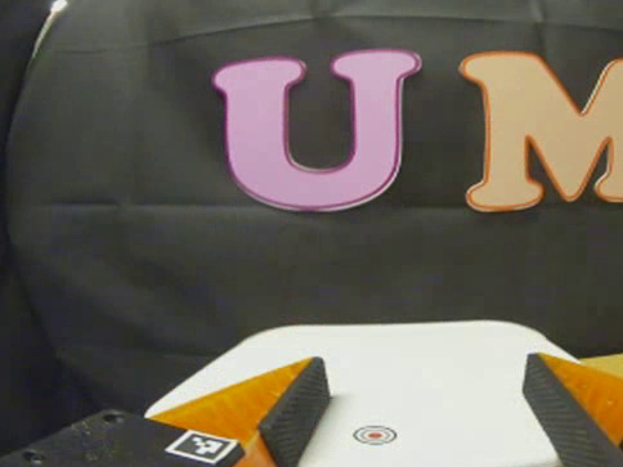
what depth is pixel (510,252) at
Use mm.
566 mm
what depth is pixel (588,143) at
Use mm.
481 mm
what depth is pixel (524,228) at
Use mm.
550 mm
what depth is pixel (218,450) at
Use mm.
80 mm
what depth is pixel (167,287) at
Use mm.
718 mm
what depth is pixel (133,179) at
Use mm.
692 mm
